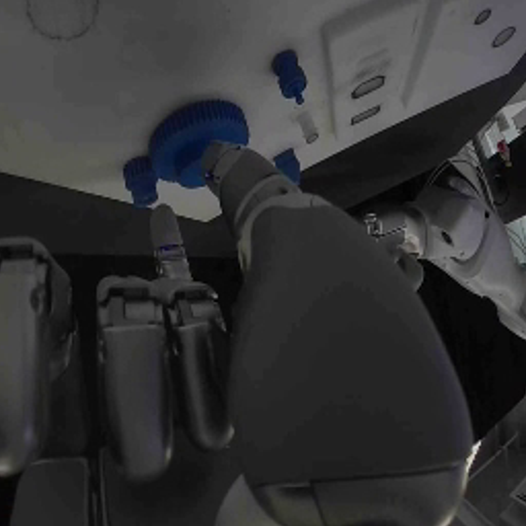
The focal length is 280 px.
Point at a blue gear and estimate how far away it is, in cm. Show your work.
Location: (179, 142)
Edge pixels: (158, 177), (232, 106)
Size in pixels = √((232 - 158)² + (177 - 106)²) = 103 px
Actual size ≈ 5.5 cm
Distance from the camera = focal length · actual size / size in pixels = 280 · 5.5 / 103 = 15.0 cm
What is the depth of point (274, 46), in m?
0.12
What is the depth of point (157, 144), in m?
0.14
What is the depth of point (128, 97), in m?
0.12
